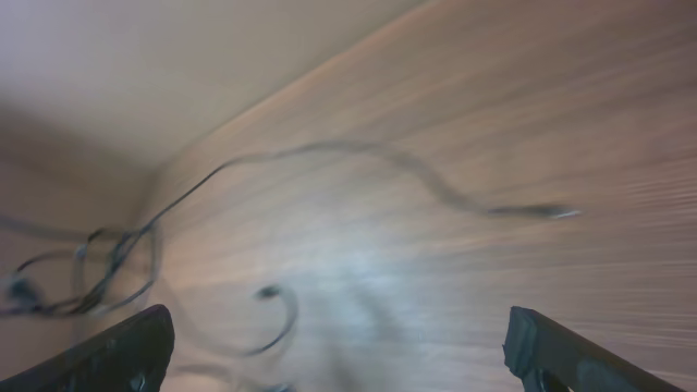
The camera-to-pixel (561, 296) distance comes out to 26.2 centimeters.
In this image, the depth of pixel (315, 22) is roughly 56.6 centimeters.
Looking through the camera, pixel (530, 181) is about 31.1 centimeters away.
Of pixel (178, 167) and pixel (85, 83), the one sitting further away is pixel (178, 167).
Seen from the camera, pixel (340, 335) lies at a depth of 37.5 centimeters.
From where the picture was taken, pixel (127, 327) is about 7.6 centimeters away.
